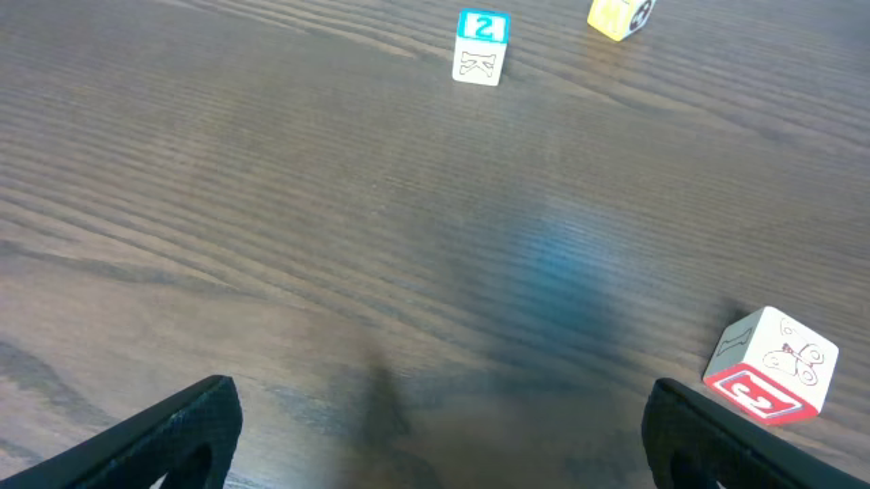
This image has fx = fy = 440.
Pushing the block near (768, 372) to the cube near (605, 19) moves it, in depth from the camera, farther
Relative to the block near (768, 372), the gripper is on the left.
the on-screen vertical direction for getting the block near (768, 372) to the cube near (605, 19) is up
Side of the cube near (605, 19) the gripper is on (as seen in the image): left
